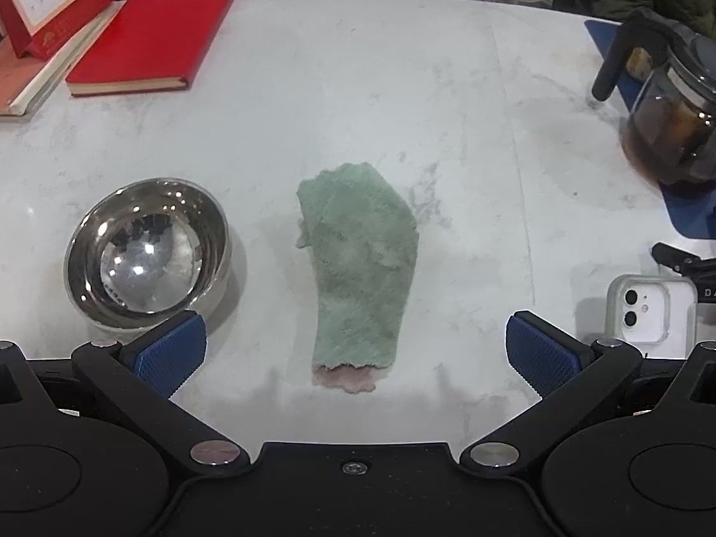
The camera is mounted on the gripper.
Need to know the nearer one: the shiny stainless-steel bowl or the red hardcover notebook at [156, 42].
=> The shiny stainless-steel bowl.
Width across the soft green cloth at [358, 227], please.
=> Around 7.2 cm.
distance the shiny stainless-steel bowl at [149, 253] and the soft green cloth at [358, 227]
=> Around 15.5 cm.
